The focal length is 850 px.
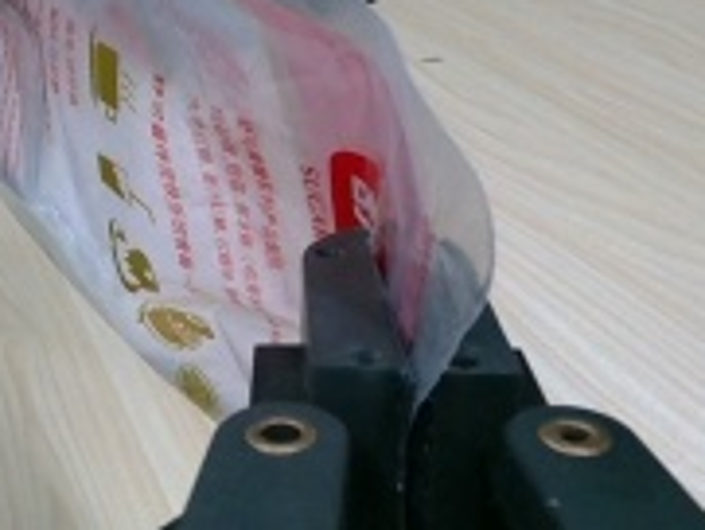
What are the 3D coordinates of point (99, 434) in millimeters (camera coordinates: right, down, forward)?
(-106, 71, 348)

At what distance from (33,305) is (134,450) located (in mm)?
119

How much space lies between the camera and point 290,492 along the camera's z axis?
6.5cm

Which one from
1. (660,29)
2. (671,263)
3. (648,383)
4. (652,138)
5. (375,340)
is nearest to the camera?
(375,340)

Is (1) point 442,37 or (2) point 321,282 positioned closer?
(2) point 321,282

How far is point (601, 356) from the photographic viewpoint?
0.350 metres

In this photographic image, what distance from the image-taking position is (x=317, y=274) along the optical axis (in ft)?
0.330

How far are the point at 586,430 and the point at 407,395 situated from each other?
0.054ft

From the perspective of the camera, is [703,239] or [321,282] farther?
[703,239]

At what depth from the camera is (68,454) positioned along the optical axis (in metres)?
0.342

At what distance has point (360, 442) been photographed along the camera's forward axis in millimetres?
81

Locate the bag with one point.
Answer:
(196, 173)

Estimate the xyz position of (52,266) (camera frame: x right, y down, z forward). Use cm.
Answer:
(-15.9, 0.1, 43.9)

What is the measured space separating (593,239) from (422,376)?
33.9 centimetres

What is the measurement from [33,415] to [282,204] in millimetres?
263

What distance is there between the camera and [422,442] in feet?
0.266

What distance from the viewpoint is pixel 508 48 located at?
559 millimetres

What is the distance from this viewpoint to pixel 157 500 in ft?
1.047
